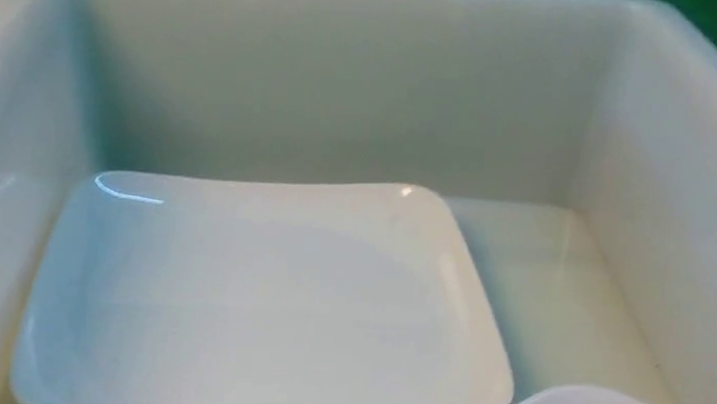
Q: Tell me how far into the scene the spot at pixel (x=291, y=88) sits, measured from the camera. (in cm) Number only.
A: 57.1
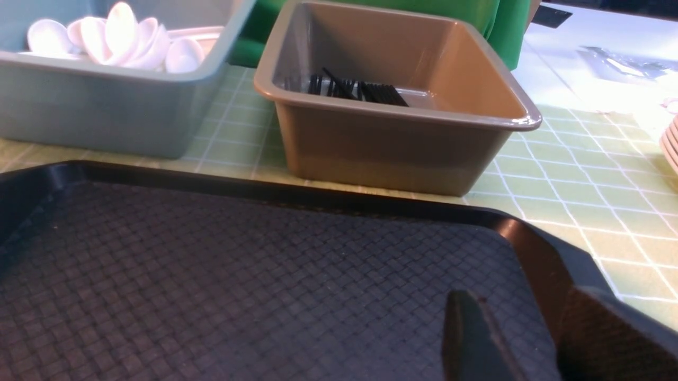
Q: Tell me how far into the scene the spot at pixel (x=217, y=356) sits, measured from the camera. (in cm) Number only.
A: 27.8
